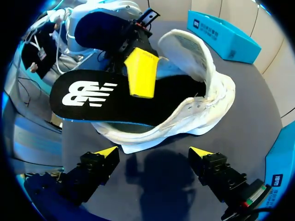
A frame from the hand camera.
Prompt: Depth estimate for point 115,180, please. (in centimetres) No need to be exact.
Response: Somewhere near 16 cm.

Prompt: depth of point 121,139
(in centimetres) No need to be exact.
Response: 11 cm.

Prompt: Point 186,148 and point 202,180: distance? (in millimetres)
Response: They're about 117 mm apart.

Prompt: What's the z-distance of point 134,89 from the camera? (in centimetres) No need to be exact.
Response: It's about 8 cm away.

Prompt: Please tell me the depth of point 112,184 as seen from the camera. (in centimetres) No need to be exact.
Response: Point 112,184 sits about 16 cm away.

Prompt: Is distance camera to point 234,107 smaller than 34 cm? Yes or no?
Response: yes

